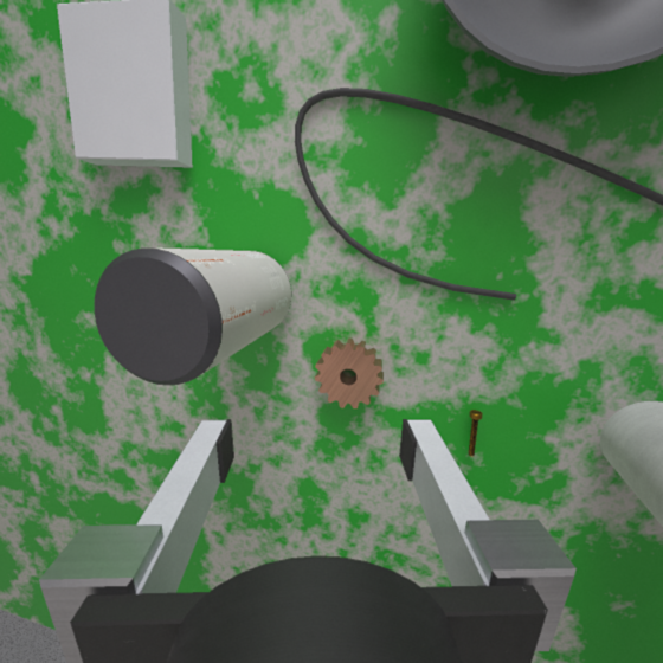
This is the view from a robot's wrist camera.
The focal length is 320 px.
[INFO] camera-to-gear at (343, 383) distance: 251 mm
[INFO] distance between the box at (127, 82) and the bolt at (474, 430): 361 mm
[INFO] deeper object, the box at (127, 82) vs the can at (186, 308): the box
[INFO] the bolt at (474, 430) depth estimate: 253 mm
